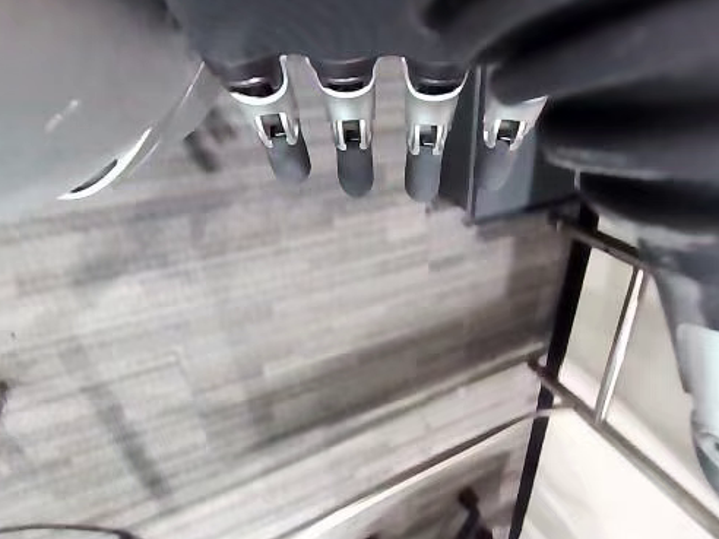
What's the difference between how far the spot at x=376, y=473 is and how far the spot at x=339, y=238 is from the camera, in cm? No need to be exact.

26 centimeters

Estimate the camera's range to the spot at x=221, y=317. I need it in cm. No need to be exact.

71 centimeters

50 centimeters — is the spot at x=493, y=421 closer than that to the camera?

no

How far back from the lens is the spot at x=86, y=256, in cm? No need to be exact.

61 centimeters

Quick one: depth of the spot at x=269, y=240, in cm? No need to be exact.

69 centimeters

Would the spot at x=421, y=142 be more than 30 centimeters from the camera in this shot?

no

